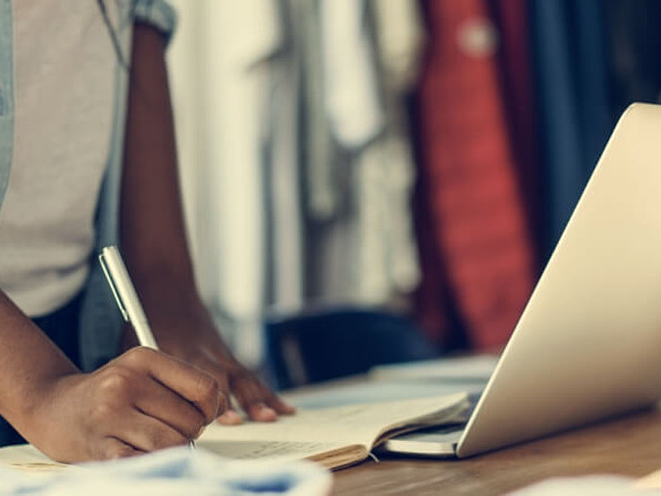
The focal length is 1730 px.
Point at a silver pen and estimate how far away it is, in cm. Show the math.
Location: (127, 298)
Opposite edges: (105, 247), (193, 447)
Size in the image = sqrt((193 - 105)^2 + (447 - 247)^2) = 219 px
True size ≈ 11.9 cm
Depth = focal length * true size / size in the image = 1730 * 11.9 / 219 = 94.0 cm
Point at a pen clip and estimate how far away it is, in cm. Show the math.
Location: (113, 287)
Opposite edges: (99, 254), (127, 322)
Size in the image = sqrt((127 - 99)^2 + (322 - 254)^2) = 74 px
True size ≈ 4.0 cm
Depth = focal length * true size / size in the image = 1730 * 4.0 / 74 = 93.5 cm
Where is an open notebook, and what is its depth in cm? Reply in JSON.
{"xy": [297, 432], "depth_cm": 100.4}
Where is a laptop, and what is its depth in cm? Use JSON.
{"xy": [630, 274], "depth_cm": 99.1}
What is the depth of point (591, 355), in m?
1.007
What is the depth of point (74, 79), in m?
1.189
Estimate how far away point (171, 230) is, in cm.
124.7
